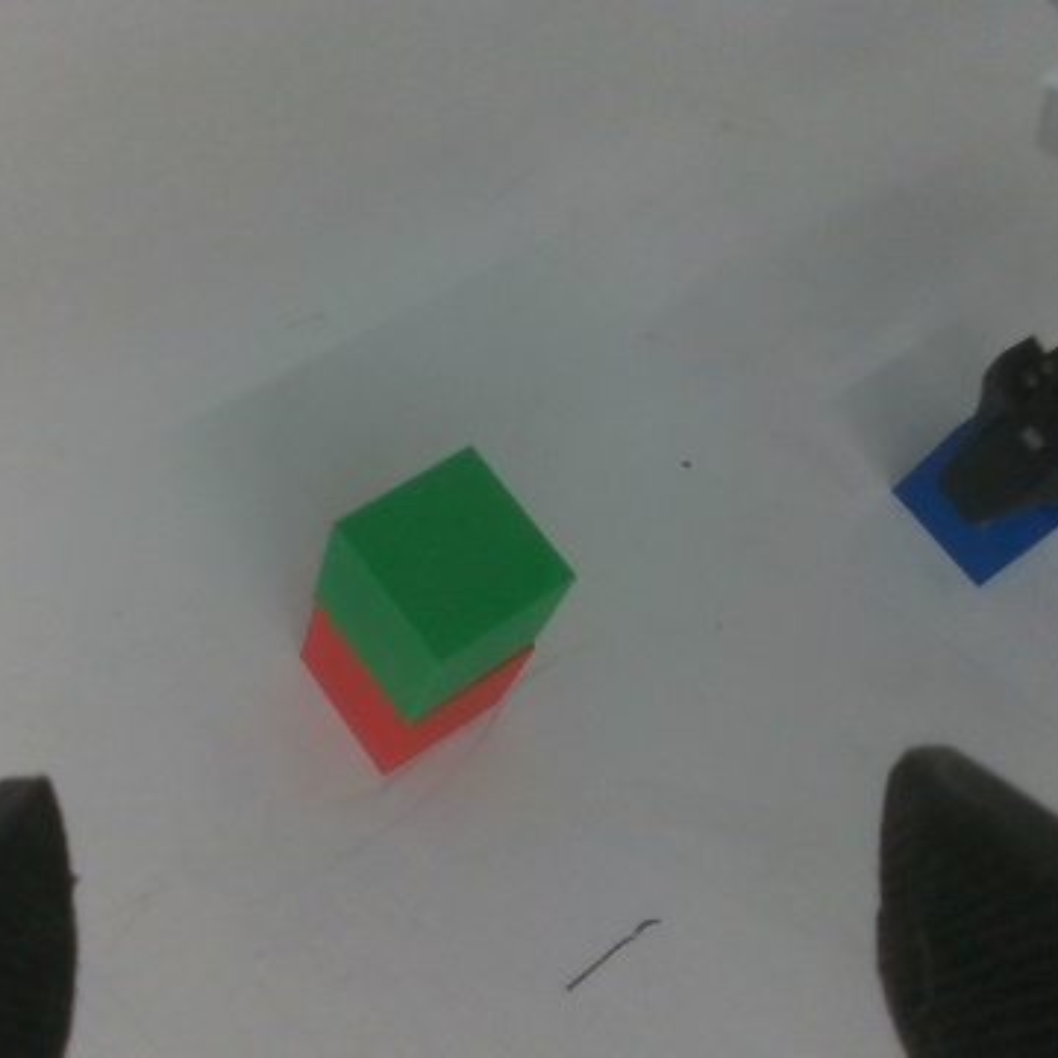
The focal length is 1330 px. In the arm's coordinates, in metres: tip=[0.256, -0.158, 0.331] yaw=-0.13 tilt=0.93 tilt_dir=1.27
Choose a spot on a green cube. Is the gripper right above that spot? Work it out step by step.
Green cube: pixel (445, 583)
Where the gripper would land: below the image
Offset right in the image ~ 0.038 m
Offset up in the image ~ 0.134 m
Image right, in the arm's axes = (cos(yaw), sin(yaw)) = (cos(-0.13), sin(-0.13)) = (0.992, -0.130)
Image up, in the arm's axes = (-sin(yaw), cos(yaw)) = (0.130, 0.992)
Move = offset right * image right + offset up * image up = 0.038 * (0.992, -0.130) + 0.134 * (0.130, 0.992) = (0.055, 0.128) m
Target = tip + move = (0.256, -0.158) + (0.055, 0.128) = (0.311, -0.030) m
Length of the move = sqrt(0.055**2 + 0.128**2) = 0.139 m
Lined up (within 0.02 m)? 0.139 >= 0.02, so no
